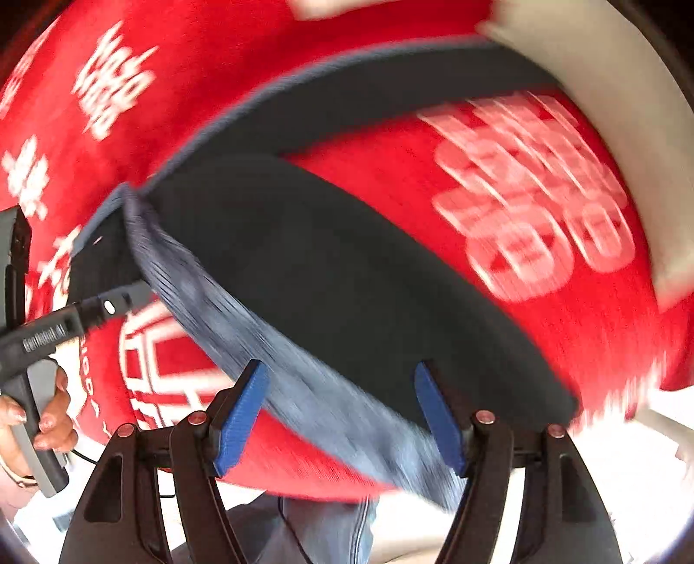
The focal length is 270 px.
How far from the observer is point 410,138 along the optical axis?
7.31 inches

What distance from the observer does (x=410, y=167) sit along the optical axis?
18.2 cm

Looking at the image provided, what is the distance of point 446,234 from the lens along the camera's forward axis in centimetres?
17.0

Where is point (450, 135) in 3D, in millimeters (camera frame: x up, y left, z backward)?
(132, -90, -178)

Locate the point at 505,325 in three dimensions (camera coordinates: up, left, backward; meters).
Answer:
(-0.020, -0.107, -0.149)

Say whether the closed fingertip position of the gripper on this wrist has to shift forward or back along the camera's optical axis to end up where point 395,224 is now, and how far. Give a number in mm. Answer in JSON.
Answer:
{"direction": "forward", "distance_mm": 47}

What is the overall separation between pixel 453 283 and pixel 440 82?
207mm

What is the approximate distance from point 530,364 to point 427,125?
7.89 inches

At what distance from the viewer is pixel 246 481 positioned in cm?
19.3

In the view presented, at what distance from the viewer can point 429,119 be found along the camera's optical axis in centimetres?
18.4

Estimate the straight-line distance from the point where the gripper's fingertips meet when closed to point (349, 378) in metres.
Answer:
0.027

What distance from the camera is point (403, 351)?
149 mm

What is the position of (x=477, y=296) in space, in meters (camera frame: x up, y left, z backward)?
(0.000, -0.087, -0.155)

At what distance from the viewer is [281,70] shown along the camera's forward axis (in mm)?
259

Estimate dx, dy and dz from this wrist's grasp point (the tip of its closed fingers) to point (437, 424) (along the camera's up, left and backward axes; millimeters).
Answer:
(-7, -32, 50)

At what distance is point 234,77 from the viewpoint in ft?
0.822

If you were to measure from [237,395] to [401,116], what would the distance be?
0.235 metres

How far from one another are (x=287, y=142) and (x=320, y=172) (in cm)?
5.2

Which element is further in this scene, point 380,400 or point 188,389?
point 188,389

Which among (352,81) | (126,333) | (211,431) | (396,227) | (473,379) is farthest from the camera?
(126,333)

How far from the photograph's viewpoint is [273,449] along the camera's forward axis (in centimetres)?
19.2

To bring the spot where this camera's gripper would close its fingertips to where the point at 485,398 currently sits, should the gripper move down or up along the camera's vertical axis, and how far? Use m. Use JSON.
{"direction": "down", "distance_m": 0.028}

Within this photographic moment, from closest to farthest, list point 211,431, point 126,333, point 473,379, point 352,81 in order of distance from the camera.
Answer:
1. point 211,431
2. point 473,379
3. point 352,81
4. point 126,333

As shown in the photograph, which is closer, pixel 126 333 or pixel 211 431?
pixel 211 431

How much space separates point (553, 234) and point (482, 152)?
85 millimetres

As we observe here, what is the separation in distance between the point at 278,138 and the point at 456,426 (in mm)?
254

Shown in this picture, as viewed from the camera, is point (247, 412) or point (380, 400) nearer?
point (247, 412)
